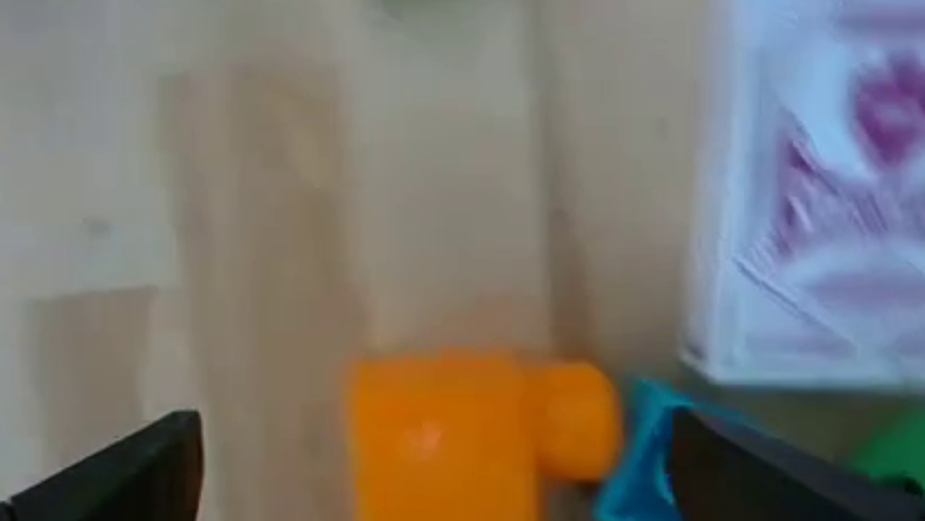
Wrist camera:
In a NumPy image array indexed as img[row, col] with row 0 at the top, is the row index of the card pack at (872,184) larger than that of the orange brick at (450,506)?
Answer: no
If the image were flipped left-to-right, on which side of the small blue brick at (635,470) would the card pack at (872,184) be, right or left?
Answer: left
Sliding the small blue brick at (635,470) toward the card pack at (872,184)? Push it right or left, as the camera sees it?
Answer: right
After applying np.flipud to the image, which would appear lower, the small blue brick at (635,470) or the card pack at (872,184)?
Answer: the card pack
